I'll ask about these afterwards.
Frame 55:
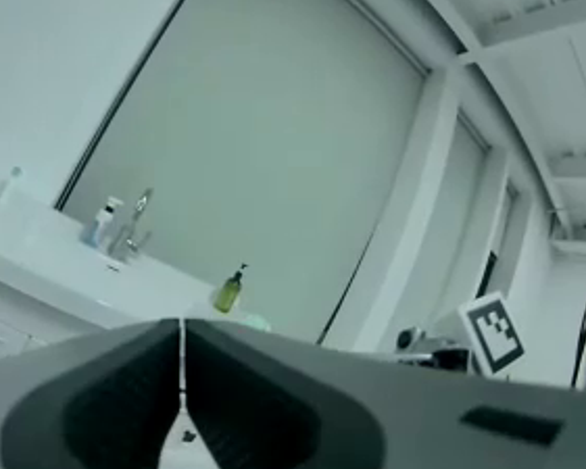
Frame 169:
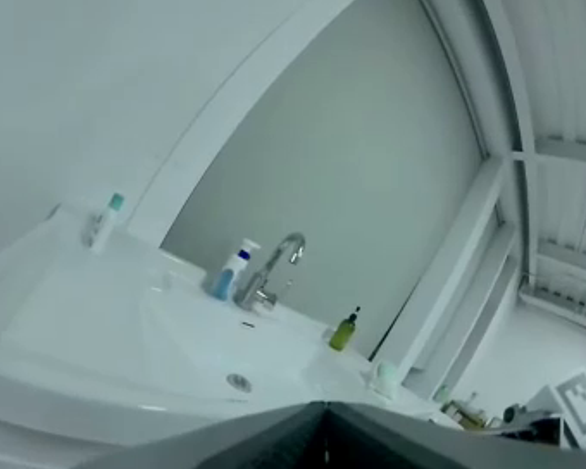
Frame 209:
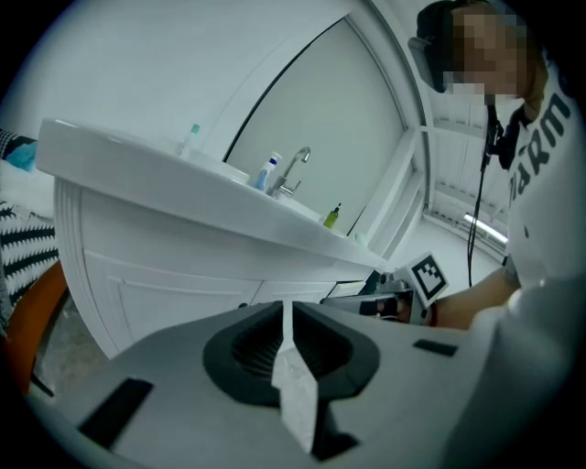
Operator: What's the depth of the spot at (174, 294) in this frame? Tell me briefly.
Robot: Its depth is about 17 cm.
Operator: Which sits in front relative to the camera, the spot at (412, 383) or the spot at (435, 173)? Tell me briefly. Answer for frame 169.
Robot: The spot at (435, 173) sits closer.
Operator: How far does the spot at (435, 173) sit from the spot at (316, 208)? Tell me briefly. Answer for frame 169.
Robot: Best guess: 93 cm.
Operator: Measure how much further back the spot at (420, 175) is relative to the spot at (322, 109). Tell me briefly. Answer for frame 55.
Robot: 32 cm farther.
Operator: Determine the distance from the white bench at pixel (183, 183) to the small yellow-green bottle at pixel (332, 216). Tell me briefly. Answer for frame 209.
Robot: About 83 cm, straight-line.
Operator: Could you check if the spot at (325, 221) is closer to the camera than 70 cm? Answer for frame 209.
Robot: No.
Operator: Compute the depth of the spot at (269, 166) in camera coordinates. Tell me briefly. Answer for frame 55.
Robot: It's roughly 145 cm from the lens.
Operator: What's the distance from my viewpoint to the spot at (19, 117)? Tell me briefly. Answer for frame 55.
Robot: Roughly 68 cm.
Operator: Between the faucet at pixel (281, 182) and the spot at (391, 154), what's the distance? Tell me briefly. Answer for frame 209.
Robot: Roughly 174 cm in a straight line.
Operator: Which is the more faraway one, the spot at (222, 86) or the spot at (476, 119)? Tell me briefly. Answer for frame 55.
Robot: The spot at (476, 119) is further.
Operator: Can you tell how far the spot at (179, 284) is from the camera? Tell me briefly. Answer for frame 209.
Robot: It's about 17 cm away.
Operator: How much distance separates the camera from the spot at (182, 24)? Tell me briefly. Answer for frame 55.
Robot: It's roughly 108 cm from the lens.
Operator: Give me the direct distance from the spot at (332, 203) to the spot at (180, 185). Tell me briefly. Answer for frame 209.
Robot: ~126 cm
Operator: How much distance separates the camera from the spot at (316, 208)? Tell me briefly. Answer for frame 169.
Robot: It's 107 cm away.
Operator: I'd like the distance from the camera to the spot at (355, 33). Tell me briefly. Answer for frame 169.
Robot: Close to 97 cm.
